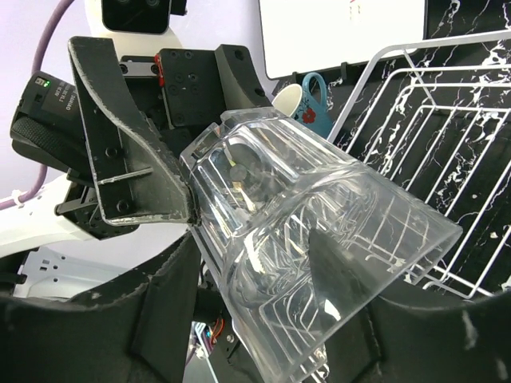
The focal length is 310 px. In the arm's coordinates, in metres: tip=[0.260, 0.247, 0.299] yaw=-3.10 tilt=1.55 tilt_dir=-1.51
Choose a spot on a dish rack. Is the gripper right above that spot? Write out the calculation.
Dish rack: at (426, 123)
Where the gripper would land: (254, 235)
Gap right in the picture ~ 0.049 m
Gap up in the picture ~ 0.263 m
Picture right, in the arm's axes = (cos(yaw), sin(yaw)) = (cos(-3.10), sin(-3.10)) = (-0.999, -0.042)
Picture up, in the arm's axes = (-sin(yaw), cos(yaw)) = (0.042, -0.999)
Move = gap right * picture right + gap up * picture up = 0.049 * (-0.999, -0.042) + 0.263 * (0.042, -0.999) = (-0.038, -0.265) m
New position = tip + move = (0.260, 0.247) + (-0.038, -0.265) = (0.222, -0.018) m
Distance to move = sqrt((-0.038)**2 + (-0.265)**2) = 0.268 m
Lined up (within 0.02 m)? 0.268 >= 0.02, so no
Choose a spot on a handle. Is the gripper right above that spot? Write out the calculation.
Handle: at (306, 84)
Where the gripper would land: (254, 235)
Gap right in the picture ~ -0.070 m (measured parallel to the ground, though from here the point appears right of the landing spot)
Gap up in the picture ~ 0.397 m
Picture right, in the arm's axes = (cos(yaw), sin(yaw)) = (cos(-3.10), sin(-3.10)) = (-0.999, -0.042)
Picture up, in the arm's axes = (-sin(yaw), cos(yaw)) = (0.042, -0.999)
Move = gap right * picture right + gap up * picture up = -0.070 * (-0.999, -0.042) + 0.397 * (0.042, -0.999) = (0.087, -0.394) m
New position = tip + move = (0.260, 0.247) + (0.087, -0.394) = (0.347, -0.147) m
Distance to move = sqrt(0.087**2 + (-0.394)**2) = 0.403 m
Lined up (within 0.02 m)? 0.403 >= 0.02, so no
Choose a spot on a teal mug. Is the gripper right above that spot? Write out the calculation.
Teal mug: at (295, 100)
Where the gripper would land: (254, 235)
Gap right in the picture ~ -0.091 m (measured parallel to the ground, though from here the point appears right of the landing spot)
Gap up in the picture ~ 0.367 m
Picture right, in the arm's axes = (cos(yaw), sin(yaw)) = (cos(-3.10), sin(-3.10)) = (-0.999, -0.042)
Picture up, in the arm's axes = (-sin(yaw), cos(yaw)) = (0.042, -0.999)
Move = gap right * picture right + gap up * picture up = -0.091 * (-0.999, -0.042) + 0.367 * (0.042, -0.999) = (0.106, -0.363) m
New position = tip + move = (0.260, 0.247) + (0.106, -0.363) = (0.366, -0.116) m
Distance to move = sqrt(0.106**2 + (-0.363)**2) = 0.378 m
Lined up (within 0.02 m)? 0.378 >= 0.02, so no
